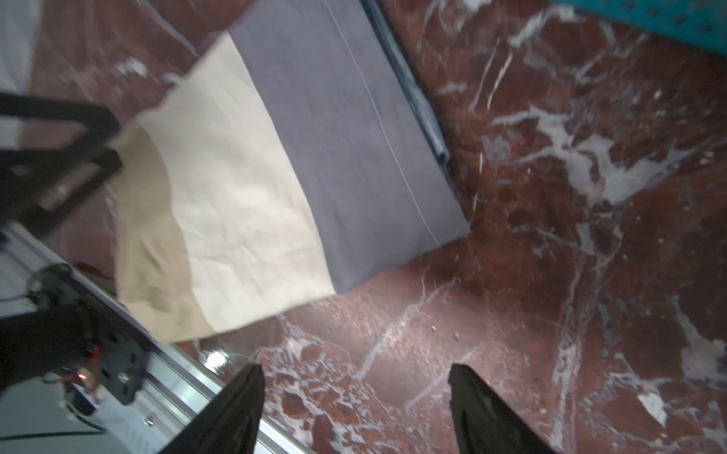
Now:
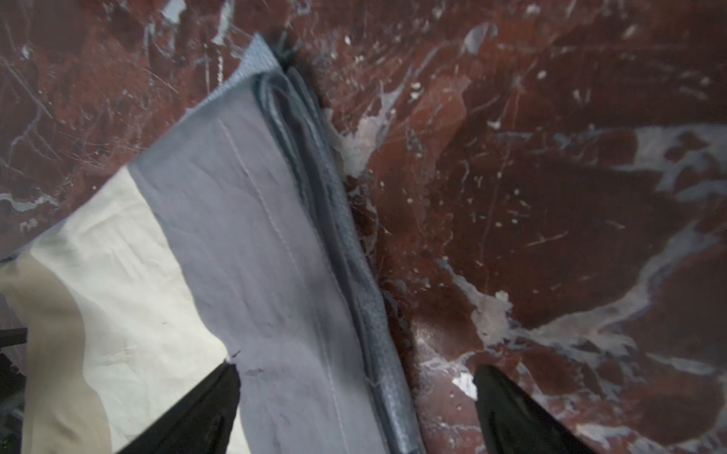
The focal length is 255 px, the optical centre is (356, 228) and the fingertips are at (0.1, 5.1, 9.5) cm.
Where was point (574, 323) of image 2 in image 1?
out of view
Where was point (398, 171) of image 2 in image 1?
[660, 214]
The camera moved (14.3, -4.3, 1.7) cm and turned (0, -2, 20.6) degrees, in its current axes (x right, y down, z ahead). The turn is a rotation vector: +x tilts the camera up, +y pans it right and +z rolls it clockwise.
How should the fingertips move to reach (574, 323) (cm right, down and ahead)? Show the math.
In image 1: out of view, so can't triangulate
Depth ≈ 10.4 cm
Right of the camera ≈ 8.9 cm
Down from the camera ≈ 3.6 cm
Offset = (right, down, depth) - fingertips = (8.9, 3.6, 10.4) - (0.1, 5.1, 9.5) = (8.8, -1.5, 0.9) cm
Between the fingers? no
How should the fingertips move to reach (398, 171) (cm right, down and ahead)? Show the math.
In image 1: (660, 214)
Lens distortion: small
Without the rotation = (660, 214) rotated by (0, 2, -20.6) degrees = (656, 101)
Disparity in x = 656 - 398 = 258 px
Pixels from centre = 656 - 356 = 300 px
Depth = (focal length × move right - pixels from centre × move ahead) / disparity = (255 × 14.3 - 300 × 1.7) / 258 = (3646.5 - 510) / 258 = 3136.5 / 258 = 12.2 cm
Right of the camera ≈ 2.0 cm
Down from the camera ≈ -2.5 cm
Offset = (right, down, depth) - fingertips = (2.0, -2.5, 12.2) - (0.1, 5.1, 9.5) = (1.9, -7.6, 2.7) cm
Between the fingers? no
